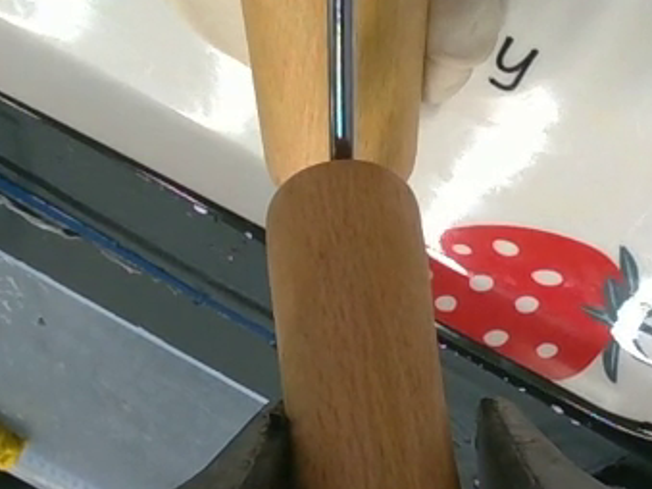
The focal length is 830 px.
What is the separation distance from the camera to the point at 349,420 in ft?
0.402

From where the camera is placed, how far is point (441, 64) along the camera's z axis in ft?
0.642

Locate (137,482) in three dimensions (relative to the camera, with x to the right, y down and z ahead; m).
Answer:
(-0.141, 0.179, 0.628)

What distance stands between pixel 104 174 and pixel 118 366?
16.9cm

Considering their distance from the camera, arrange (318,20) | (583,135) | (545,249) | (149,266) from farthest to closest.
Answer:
(149,266)
(545,249)
(583,135)
(318,20)

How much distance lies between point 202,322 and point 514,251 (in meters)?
0.174

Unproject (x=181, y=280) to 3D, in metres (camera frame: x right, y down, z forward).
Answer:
(-0.062, 0.016, 0.367)

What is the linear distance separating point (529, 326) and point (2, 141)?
222mm

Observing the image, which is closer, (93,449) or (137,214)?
(137,214)

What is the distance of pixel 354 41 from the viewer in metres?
0.165

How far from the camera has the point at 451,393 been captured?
1.086ft

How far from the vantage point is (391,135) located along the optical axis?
0.186 meters

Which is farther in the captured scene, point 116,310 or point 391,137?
point 116,310

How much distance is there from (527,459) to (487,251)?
0.534ft

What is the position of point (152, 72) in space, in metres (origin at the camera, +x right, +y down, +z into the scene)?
(-0.054, -0.054, 0.272)

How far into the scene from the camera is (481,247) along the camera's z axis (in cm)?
26.2

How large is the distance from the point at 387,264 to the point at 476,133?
3.99 inches

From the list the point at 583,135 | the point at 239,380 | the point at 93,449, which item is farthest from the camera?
the point at 93,449

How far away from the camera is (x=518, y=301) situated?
10.74 inches

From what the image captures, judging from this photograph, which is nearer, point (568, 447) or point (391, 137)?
point (391, 137)

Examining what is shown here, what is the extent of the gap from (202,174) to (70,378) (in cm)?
26.7

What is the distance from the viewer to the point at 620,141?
0.687 ft

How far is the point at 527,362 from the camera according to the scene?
0.292 meters
